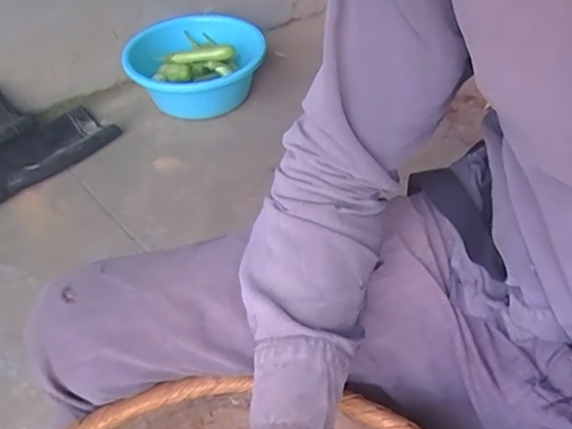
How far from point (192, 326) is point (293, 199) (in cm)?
12.0

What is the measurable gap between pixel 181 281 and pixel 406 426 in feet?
0.651

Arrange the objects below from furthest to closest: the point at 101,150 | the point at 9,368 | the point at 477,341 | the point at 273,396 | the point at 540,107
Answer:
1. the point at 101,150
2. the point at 9,368
3. the point at 477,341
4. the point at 273,396
5. the point at 540,107

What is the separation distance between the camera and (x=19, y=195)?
1174mm

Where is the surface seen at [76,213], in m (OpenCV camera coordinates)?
(-0.446, -0.003, 1.137)

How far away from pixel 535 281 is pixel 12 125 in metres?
1.232

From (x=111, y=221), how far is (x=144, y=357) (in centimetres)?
78.8

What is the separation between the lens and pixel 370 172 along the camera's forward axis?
0.381 meters

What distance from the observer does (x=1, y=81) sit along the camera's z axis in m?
1.238

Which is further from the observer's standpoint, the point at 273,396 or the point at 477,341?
the point at 477,341

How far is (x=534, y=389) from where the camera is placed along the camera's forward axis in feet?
1.255

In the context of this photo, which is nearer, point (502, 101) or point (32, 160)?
point (502, 101)

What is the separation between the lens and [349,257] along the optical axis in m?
0.385

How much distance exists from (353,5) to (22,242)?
3.133 feet

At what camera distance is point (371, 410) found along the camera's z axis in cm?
40.4

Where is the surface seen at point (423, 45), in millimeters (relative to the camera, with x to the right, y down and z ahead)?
(82, -101, 318)

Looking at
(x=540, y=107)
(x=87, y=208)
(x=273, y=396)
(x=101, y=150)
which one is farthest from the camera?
(x=101, y=150)

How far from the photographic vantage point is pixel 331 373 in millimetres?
341

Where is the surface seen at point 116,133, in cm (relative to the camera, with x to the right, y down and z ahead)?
(-41.8, -20.1, 132.1)

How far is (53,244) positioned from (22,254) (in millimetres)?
61

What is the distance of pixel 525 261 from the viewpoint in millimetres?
359

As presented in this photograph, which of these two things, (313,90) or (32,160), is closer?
(313,90)

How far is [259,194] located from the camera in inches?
48.06
